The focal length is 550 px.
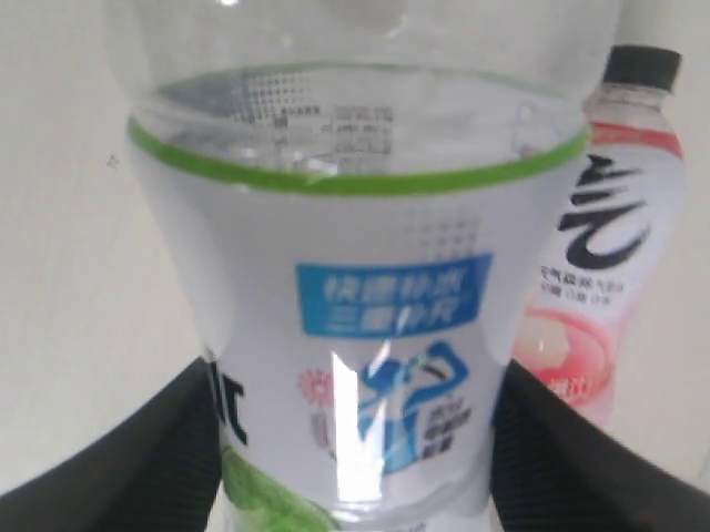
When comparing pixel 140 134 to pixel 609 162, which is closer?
pixel 140 134

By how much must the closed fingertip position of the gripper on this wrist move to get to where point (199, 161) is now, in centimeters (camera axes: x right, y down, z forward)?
(-5.0, -5.9, 6.1)

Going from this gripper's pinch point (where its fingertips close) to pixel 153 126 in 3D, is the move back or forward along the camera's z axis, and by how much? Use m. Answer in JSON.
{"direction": "forward", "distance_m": 0.067}

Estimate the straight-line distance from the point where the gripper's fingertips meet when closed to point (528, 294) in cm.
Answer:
16.5

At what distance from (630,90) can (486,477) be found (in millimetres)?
196

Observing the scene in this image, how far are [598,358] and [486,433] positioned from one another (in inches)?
7.06

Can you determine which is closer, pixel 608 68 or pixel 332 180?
pixel 332 180

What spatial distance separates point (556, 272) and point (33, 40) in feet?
0.731

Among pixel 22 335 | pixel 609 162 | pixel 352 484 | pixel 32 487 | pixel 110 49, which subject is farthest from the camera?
pixel 609 162

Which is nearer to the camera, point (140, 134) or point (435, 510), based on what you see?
point (435, 510)

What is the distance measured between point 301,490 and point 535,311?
199mm

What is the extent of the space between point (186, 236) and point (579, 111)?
18.1cm

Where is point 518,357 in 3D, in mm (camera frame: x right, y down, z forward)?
(83, 57, 275)

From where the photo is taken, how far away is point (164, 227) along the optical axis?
7.92 inches

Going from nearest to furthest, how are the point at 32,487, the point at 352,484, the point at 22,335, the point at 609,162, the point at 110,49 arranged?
the point at 32,487, the point at 352,484, the point at 110,49, the point at 22,335, the point at 609,162

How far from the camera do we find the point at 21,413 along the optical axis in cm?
21.0

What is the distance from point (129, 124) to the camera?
18.9cm

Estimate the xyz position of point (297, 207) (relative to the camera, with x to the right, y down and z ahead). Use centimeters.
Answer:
(-1.8, -1.2, 18.1)

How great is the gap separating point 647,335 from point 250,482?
36.5cm

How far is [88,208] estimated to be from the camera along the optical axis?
0.196m

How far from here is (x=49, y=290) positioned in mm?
199

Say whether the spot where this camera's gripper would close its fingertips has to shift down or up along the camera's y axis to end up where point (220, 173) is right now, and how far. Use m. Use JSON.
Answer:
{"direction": "up", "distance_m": 0.055}

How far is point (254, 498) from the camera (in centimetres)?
9.4

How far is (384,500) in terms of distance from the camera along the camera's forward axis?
92 millimetres

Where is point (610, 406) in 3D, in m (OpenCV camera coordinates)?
(0.130, 0.082, 0.279)

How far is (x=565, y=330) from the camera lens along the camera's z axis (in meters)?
0.258

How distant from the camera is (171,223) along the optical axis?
0.195 meters
